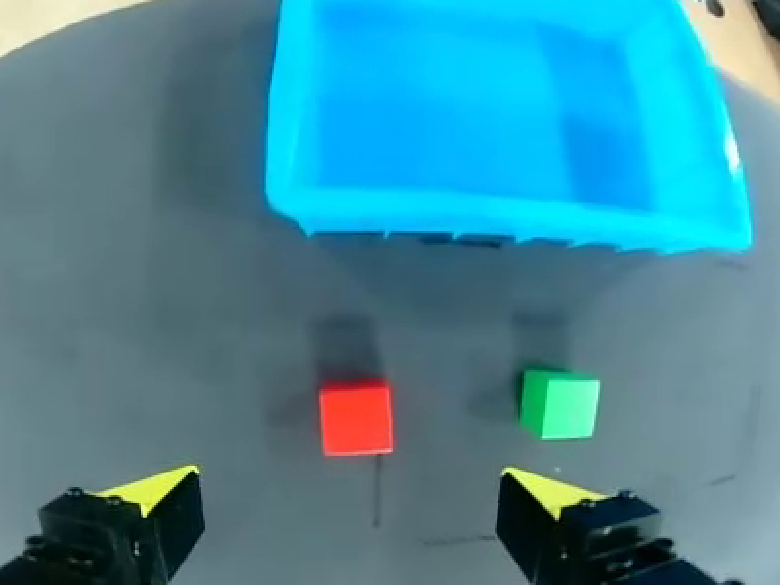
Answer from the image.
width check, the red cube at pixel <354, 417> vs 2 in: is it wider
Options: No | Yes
No
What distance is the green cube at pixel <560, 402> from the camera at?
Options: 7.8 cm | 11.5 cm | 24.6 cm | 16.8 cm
16.8 cm
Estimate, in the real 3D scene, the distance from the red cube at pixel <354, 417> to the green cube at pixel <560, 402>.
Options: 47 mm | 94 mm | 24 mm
94 mm
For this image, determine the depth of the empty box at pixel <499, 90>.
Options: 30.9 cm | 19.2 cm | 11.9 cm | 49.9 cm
19.2 cm
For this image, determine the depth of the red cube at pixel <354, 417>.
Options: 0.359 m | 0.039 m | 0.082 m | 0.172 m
0.172 m
